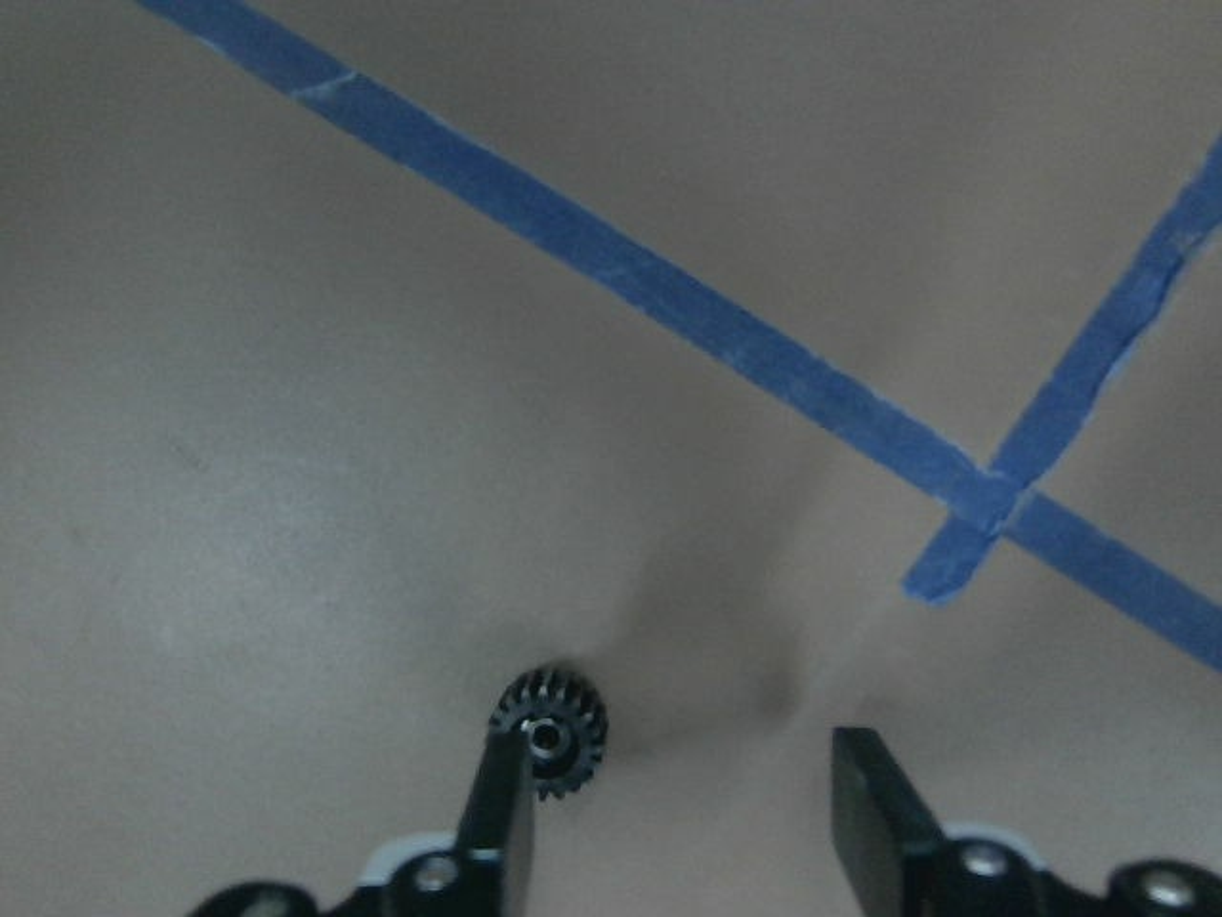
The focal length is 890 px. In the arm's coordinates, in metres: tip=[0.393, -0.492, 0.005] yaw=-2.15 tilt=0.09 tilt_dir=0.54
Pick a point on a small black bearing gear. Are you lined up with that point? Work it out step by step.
Small black bearing gear: pixel (554, 705)
Spot straight below the gripper: (680, 754)
Gap right in the picture ≈ -0.023 m
Gap up in the picture ≈ 0.013 m
Picture right, in the arm's axes = (cos(yaw), sin(yaw)) = (cos(-2.15), sin(-2.15)) = (-0.547, -0.837)
Picture up, in the arm's axes = (-sin(yaw), cos(yaw)) = (0.837, -0.547)
Move = gap right × picture right + gap up × picture up = -0.023 × (-0.547, -0.837) + 0.013 × (0.837, -0.547) = (0.023, 0.012) m
Target = tip + move = (0.393, -0.492) + (0.023, 0.012) = (0.416, -0.480) m
Distance to move = √(0.023² + 0.012²) = 0.026 m
Lined up (within 0.02 m)? 0.026 ≥ 0.02, so no
